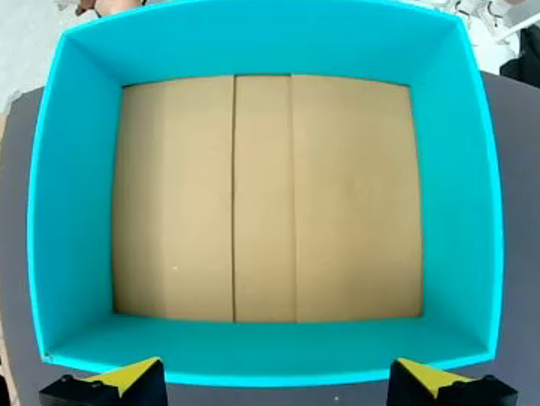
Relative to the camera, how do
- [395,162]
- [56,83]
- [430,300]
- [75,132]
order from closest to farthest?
[56,83] < [75,132] < [430,300] < [395,162]

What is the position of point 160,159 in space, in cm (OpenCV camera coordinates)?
(-12.3, -5.1, 34.4)

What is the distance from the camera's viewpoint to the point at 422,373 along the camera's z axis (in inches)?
3.17

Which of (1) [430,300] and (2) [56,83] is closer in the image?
(2) [56,83]

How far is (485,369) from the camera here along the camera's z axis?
1.009ft

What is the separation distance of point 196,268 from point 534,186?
468 mm

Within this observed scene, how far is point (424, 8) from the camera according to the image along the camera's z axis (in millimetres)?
218

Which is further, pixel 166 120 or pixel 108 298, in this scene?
pixel 166 120

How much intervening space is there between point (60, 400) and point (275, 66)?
1.160ft

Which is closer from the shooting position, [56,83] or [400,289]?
[56,83]

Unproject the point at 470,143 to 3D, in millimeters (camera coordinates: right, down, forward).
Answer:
(170, -57, 230)

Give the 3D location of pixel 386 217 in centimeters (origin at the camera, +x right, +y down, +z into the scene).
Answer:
(12.8, 1.4, 33.1)

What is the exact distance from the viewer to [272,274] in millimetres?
325

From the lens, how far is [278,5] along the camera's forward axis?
231 mm

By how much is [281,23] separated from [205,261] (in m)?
0.250

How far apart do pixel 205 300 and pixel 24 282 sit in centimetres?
27.7

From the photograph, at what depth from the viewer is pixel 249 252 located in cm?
32.9

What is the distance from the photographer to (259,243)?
330mm

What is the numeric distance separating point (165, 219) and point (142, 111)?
136mm

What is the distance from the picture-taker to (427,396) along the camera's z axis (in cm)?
7.0

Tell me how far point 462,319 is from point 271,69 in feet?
1.074

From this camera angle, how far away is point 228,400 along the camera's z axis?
12.31 inches

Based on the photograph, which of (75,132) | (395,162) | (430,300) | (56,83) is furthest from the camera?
(395,162)
